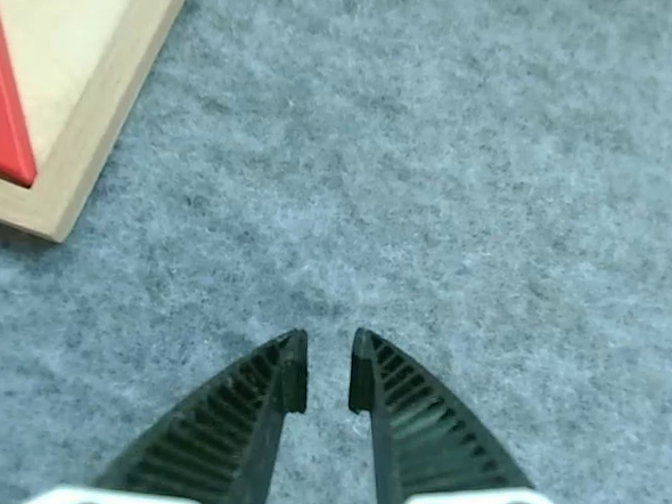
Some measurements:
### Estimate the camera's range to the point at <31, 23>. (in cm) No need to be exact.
Its depth is about 15cm.

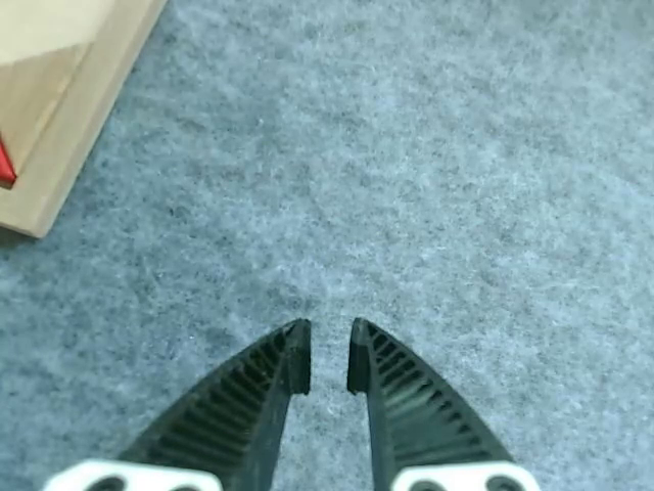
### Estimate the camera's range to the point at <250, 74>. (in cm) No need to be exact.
Its depth is about 16cm.

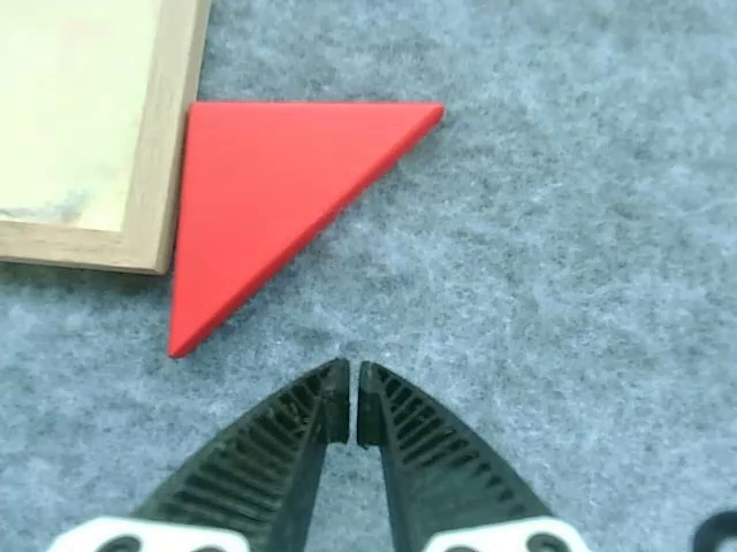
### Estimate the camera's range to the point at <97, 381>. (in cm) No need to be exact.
Its depth is about 14cm.

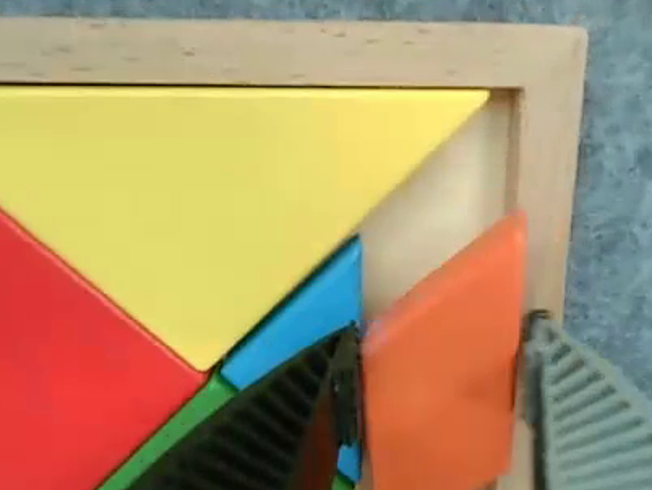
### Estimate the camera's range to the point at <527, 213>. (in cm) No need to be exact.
Its depth is about 12cm.

